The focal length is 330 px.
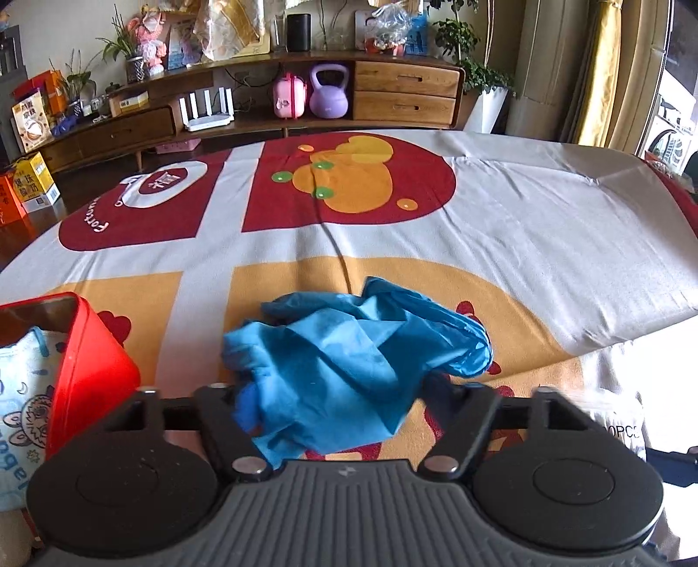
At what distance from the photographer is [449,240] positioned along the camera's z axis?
0.818ft

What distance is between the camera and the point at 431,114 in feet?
4.515

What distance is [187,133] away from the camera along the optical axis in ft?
4.322

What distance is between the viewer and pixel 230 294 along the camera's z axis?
204mm

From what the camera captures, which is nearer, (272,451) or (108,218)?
(272,451)

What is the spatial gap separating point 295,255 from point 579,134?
5.599 ft

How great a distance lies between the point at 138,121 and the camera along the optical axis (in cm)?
116.7

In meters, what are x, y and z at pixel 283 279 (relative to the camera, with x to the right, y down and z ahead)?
(-0.041, -0.008, 0.215)

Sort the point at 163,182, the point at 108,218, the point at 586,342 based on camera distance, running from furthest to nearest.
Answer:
the point at 163,182 → the point at 108,218 → the point at 586,342

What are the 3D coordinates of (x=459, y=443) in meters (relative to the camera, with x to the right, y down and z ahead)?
(0.026, 0.035, 0.065)

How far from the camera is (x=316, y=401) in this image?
0.383 ft

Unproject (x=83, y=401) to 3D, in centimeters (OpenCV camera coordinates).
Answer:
(-10.9, 4.6, 9.7)

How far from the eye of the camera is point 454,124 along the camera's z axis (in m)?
1.415

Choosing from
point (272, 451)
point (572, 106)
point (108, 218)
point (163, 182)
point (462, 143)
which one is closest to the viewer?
point (272, 451)

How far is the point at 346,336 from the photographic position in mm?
133

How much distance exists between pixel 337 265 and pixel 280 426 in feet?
0.432

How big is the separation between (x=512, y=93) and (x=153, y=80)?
1.824m

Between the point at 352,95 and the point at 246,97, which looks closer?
the point at 352,95

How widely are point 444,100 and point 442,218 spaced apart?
140.4cm

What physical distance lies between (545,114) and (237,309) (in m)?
1.811

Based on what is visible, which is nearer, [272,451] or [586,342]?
[272,451]

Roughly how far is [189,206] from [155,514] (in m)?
0.287

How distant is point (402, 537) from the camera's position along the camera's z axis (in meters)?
0.041
